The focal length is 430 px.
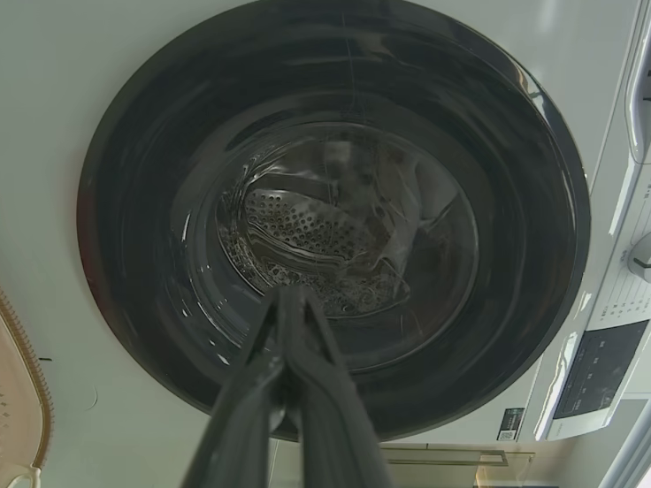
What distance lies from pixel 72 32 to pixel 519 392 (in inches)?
24.42

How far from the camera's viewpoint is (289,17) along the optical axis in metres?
0.335

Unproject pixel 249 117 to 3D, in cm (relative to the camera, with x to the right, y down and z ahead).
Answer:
(-6.6, -11.1, 38.3)

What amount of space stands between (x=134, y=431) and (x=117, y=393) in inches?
3.17

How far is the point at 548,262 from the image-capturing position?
0.399 m

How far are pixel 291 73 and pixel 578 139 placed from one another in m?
0.253

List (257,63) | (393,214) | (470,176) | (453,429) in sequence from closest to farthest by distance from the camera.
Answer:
(257,63) < (470,176) < (393,214) < (453,429)

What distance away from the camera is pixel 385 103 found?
14.73 inches

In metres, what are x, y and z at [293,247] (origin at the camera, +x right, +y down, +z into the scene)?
(-0.037, 0.005, 0.494)

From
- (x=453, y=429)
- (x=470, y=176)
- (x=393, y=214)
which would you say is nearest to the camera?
(x=470, y=176)

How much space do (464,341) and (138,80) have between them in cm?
40.4

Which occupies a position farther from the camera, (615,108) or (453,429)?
(453,429)

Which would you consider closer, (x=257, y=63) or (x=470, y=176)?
(x=257, y=63)

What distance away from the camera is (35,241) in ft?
1.445

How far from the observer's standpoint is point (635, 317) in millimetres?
516

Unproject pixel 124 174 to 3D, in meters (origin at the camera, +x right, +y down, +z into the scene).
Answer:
(-0.181, -0.063, 0.378)

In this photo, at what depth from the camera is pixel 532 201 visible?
1.254ft

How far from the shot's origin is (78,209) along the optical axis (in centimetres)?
38.6

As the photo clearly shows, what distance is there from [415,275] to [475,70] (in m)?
0.212

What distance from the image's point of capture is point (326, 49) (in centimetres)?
34.5

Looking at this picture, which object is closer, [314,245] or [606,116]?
[606,116]

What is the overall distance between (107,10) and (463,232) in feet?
1.212

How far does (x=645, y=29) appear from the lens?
1.174 ft
